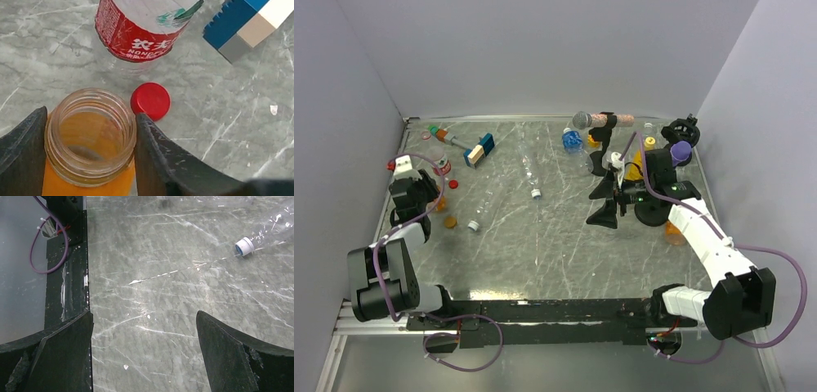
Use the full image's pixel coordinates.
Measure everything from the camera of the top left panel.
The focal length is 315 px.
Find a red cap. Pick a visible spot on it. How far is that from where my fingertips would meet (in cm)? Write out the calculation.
Where the fingertips would meet: at (93, 119), depth ≈ 14.9 cm
Red cap: at (150, 101), depth ≈ 25.5 cm
Forward = object depth − fingertip depth = 25.5 − 14.9 = 10.6 cm
Right of the fingertips ≈ 4.2 cm
Down from the fingertips ≈ -0.2 cm
Total distance = √(forward² + right² + down²) = √(10.6² + 4.2² + (-0.2)²) = 11.4 cm
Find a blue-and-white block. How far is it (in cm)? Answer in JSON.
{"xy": [268, 4], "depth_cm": 24.6}
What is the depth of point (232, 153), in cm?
26.4
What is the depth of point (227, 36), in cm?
27.8
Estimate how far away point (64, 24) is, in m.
0.280
